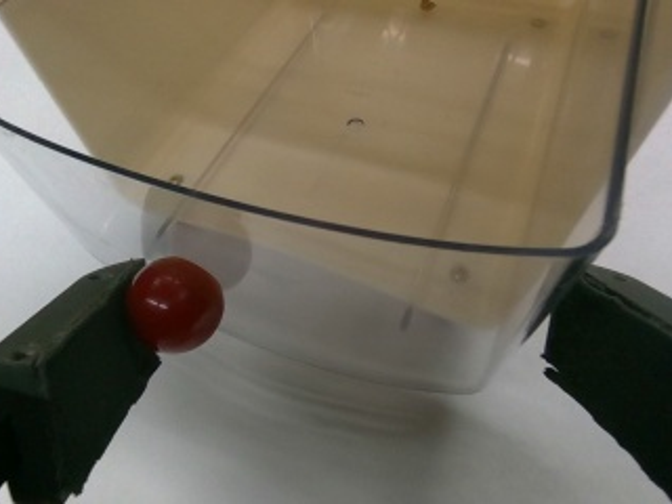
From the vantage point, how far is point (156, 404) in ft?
0.427

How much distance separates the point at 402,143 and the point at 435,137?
0.043 ft

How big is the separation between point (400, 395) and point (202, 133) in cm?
12.2

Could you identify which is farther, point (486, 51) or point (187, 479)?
point (486, 51)

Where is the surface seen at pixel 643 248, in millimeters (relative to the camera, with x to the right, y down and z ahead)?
(98, -1, 150)

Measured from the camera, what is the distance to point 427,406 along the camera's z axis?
126 millimetres

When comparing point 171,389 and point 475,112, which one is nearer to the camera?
point 171,389

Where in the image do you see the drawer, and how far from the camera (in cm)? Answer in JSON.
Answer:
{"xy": [320, 190], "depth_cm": 16.3}

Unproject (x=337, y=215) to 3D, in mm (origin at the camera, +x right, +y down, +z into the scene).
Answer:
(0, -13, 157)

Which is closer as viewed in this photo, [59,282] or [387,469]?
[387,469]

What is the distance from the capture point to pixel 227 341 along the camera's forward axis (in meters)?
0.139

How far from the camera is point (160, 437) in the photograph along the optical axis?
125 millimetres

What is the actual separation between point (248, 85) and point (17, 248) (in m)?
0.111

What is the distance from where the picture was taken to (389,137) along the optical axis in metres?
0.176

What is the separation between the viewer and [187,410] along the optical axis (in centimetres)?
12.9

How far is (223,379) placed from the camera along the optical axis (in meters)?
0.133

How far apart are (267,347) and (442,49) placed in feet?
0.496

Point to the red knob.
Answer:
(177, 305)

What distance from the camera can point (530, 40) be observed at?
0.203 m
